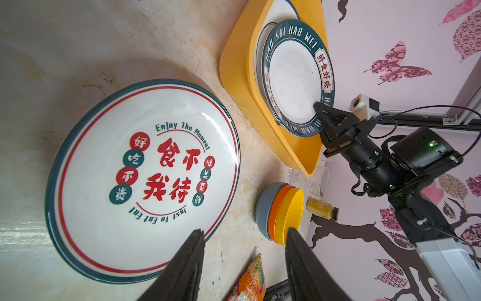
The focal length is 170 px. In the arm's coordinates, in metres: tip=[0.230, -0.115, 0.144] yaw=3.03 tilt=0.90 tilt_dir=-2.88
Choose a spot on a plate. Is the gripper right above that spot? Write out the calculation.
Plate: at (144, 178)
Spot straight below the gripper: (146, 182)
Error right in the image ~ -0.003 m
Error up in the image ~ 0.005 m
Image right, in the arm's axes = (cos(yaw), sin(yaw)) = (cos(3.03), sin(3.03)) = (-0.994, 0.111)
Image up, in the arm's axes = (-sin(yaw), cos(yaw)) = (-0.111, -0.994)
Move = error right * image right + error up * image up = -0.003 * (-0.994, 0.111) + 0.005 * (-0.111, -0.994) = (0.002, -0.005) m
Target = tip + move = (0.230, -0.115) + (0.002, -0.005) = (0.232, -0.120) m
Distance to move = sqrt(0.002**2 + (-0.005)**2) = 0.005 m
Lined up (within 0.02 m)? 0.005 < 0.02, so yes
